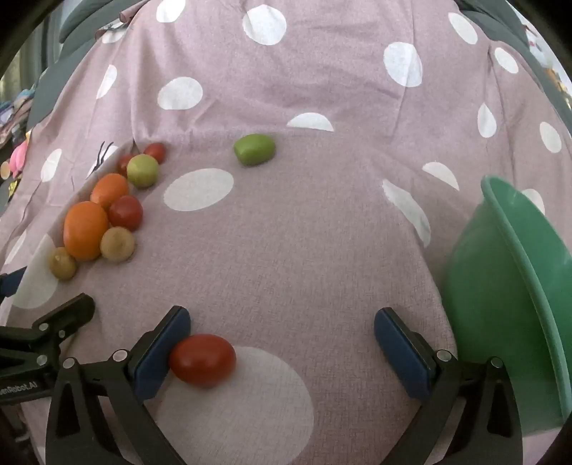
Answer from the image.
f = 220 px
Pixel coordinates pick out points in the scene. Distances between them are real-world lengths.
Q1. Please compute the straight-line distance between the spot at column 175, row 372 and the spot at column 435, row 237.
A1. approximately 21.0 cm

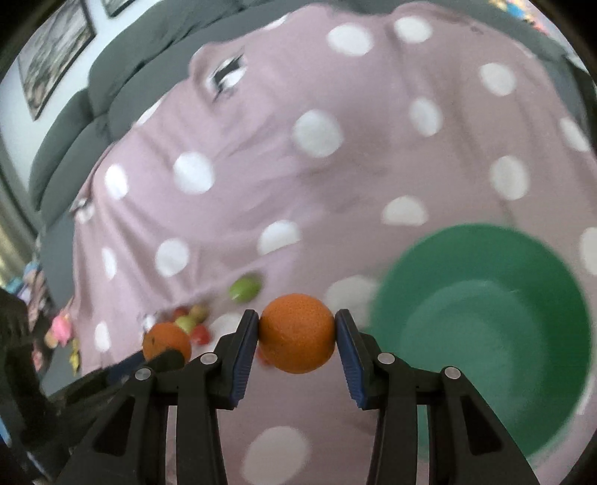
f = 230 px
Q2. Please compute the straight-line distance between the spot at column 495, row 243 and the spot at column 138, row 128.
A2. approximately 54.8 cm

